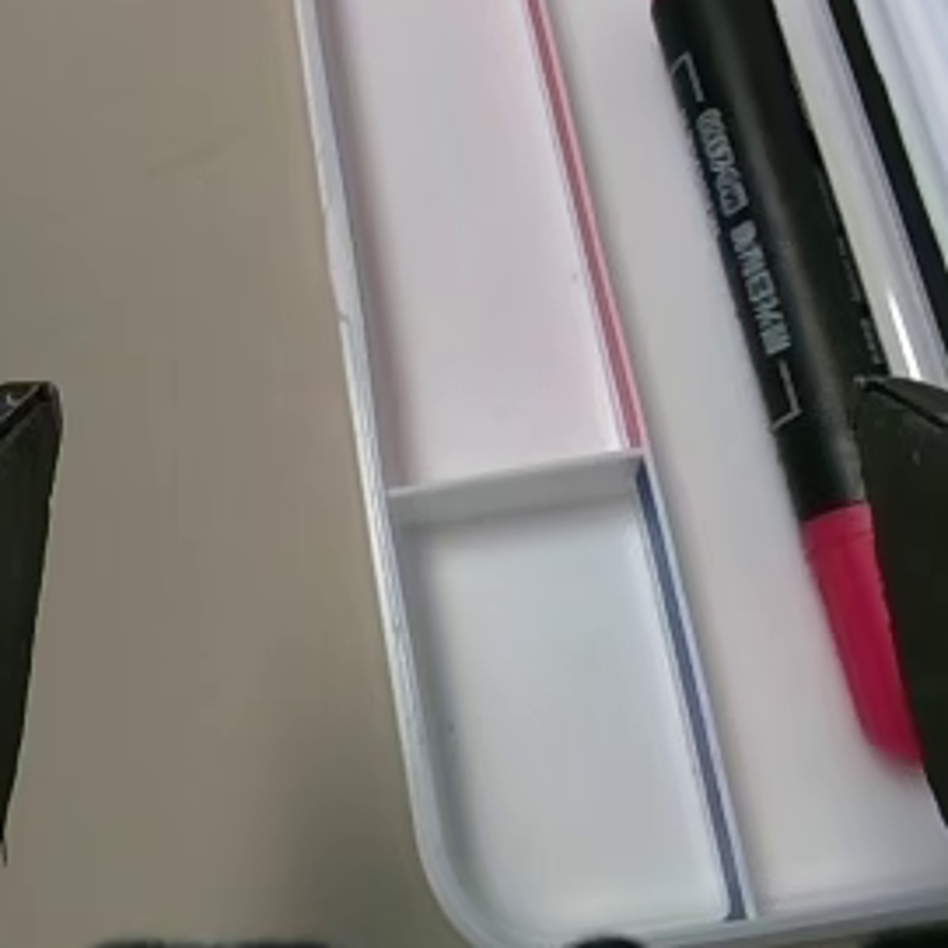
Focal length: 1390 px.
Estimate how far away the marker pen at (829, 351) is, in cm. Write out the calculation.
Physical size ~ 1.6 cm
Opposite edges: (756, 372), (871, 340)
Size in the image = sqrt((871 - 756)**2 + (372 - 340)**2) = 119 px
Distance = focal length * physical size / size in the image = 1390 * 1.6 / 119 = 18.7 cm
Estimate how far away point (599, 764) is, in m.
0.18
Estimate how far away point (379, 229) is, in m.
0.21
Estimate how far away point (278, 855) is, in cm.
18.2
